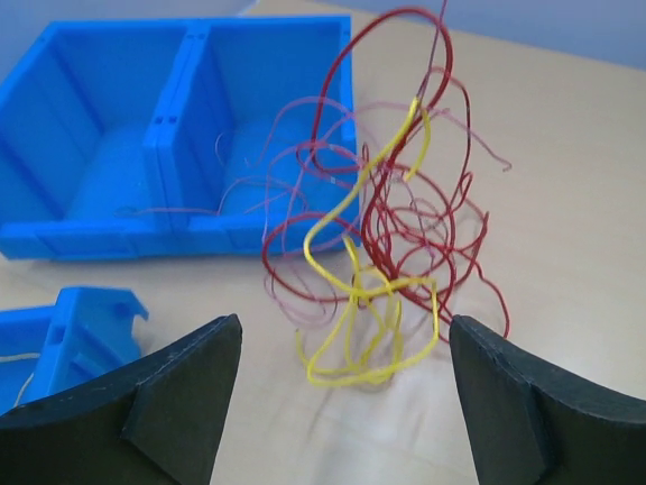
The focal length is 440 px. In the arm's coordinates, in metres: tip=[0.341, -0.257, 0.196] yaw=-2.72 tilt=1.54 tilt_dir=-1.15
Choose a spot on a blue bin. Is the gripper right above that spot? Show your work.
Blue bin: pixel (61, 345)
Going straight down, the gripper lands at: (362, 465)
Offset right in the image ≈ -0.154 m
Offset up in the image ≈ 0.032 m
Image right, in the arm's axes = (cos(yaw), sin(yaw)) = (cos(-2.72), sin(-2.72)) = (-0.912, -0.409)
Image up, in the arm's axes = (-sin(yaw), cos(yaw)) = (0.409, -0.912)
Move = offset right * image right + offset up * image up = -0.154 * (-0.912, -0.409) + 0.032 * (0.409, -0.912) = (0.154, 0.034) m
Target = tip + move = (0.341, -0.257) + (0.154, 0.034) = (0.495, -0.223) m
Length of the move = sqrt(0.154^2 + 0.034^2) = 0.158 m
Lined up (within 0.02 m)? 0.158 >= 0.02, so no
